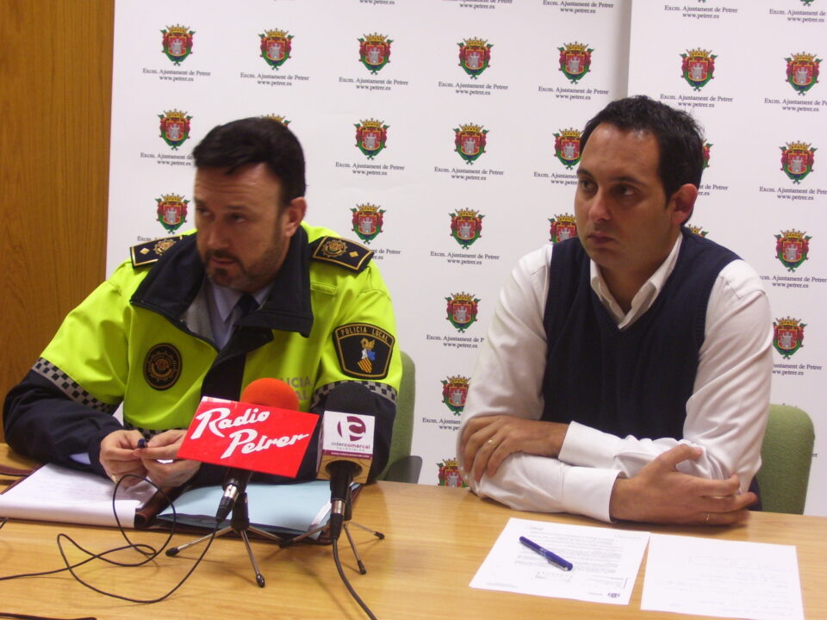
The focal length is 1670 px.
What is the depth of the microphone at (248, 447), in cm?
227.4
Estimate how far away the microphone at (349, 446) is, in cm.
230.0
